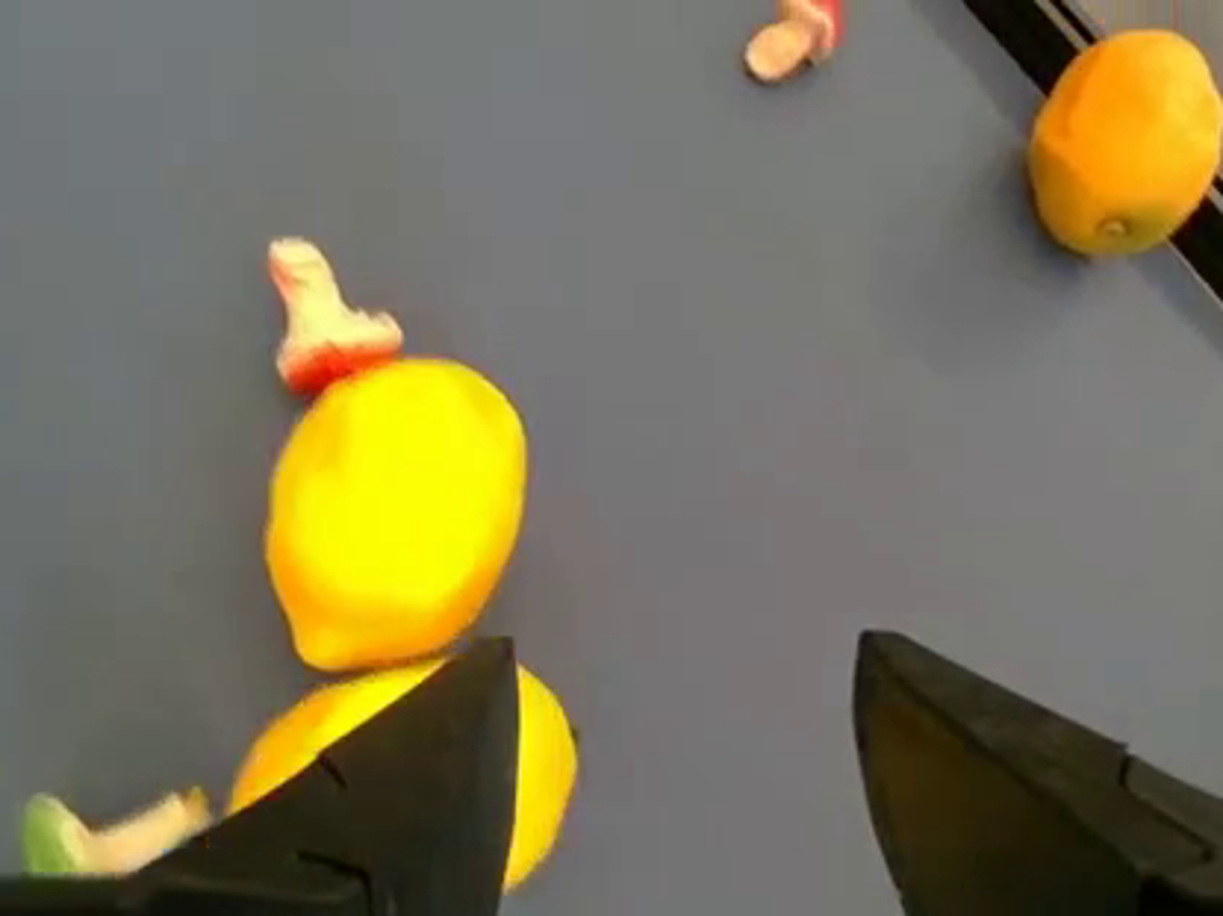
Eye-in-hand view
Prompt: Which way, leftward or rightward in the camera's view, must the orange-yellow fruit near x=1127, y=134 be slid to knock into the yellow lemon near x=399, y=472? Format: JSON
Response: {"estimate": "leftward"}

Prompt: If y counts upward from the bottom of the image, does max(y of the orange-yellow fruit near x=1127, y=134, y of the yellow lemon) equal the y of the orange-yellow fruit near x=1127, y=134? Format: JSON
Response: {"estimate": "yes"}

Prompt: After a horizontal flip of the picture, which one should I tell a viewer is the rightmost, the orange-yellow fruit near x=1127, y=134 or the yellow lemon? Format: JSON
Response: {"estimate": "the yellow lemon"}

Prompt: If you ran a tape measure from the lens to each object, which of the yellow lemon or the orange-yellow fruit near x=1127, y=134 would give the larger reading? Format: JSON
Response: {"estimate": "the orange-yellow fruit"}

